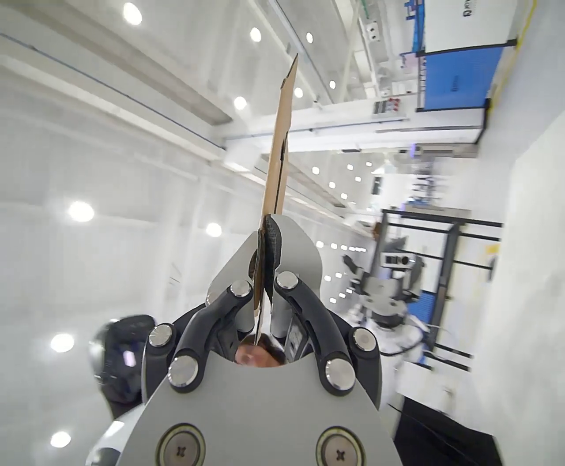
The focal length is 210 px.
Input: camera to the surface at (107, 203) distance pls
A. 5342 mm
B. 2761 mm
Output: B
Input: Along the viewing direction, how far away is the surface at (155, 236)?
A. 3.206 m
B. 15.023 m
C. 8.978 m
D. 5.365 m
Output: A
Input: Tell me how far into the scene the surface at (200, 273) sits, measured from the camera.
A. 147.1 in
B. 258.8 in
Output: A
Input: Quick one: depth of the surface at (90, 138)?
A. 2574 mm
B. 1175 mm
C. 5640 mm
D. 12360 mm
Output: A
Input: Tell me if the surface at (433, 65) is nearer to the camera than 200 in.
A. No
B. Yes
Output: B
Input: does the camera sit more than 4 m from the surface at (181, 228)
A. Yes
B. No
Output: B
